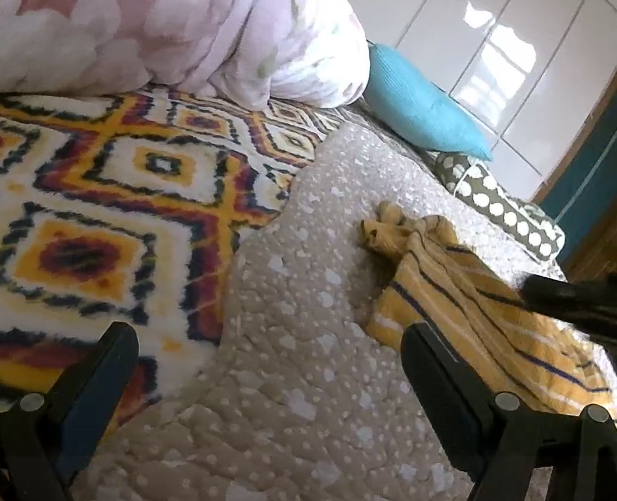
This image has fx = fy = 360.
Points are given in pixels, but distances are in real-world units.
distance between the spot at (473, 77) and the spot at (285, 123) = 1925 millimetres
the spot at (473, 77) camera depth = 1860 millimetres
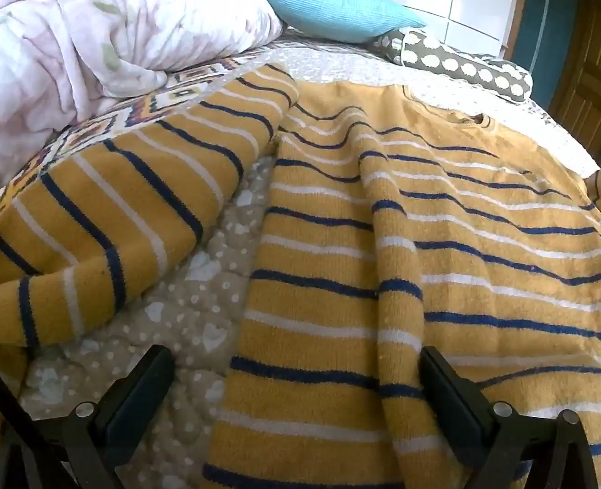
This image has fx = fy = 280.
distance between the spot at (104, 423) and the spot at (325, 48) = 839 millimetres
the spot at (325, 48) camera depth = 639 millimetres
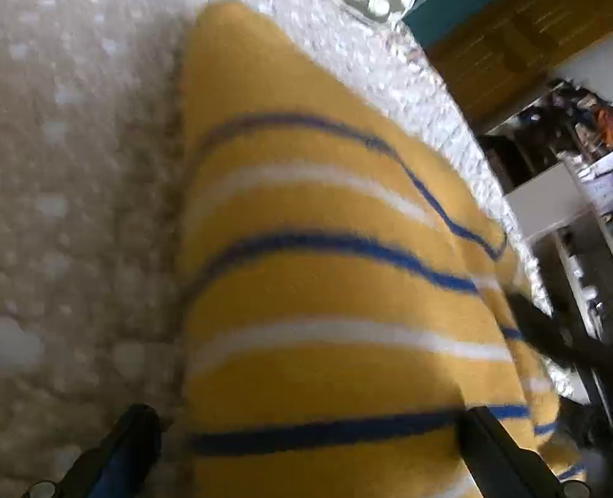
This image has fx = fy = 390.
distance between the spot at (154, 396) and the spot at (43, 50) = 172 millimetres
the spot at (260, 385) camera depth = 84 millimetres
